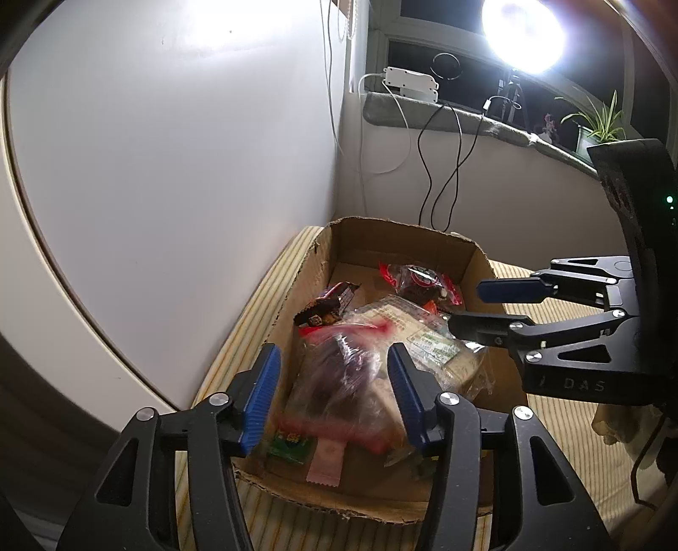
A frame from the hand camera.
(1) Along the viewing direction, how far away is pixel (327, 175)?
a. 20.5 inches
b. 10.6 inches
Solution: a.
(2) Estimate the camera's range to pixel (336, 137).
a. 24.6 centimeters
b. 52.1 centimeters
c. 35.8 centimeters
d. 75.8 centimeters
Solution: b.
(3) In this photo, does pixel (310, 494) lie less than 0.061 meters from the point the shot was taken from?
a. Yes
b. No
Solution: b.
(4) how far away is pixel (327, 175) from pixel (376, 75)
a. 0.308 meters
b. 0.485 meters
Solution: a.
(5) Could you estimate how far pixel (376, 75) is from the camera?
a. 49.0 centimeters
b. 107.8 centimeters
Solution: a.
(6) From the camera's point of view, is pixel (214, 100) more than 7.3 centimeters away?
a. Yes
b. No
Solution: a.
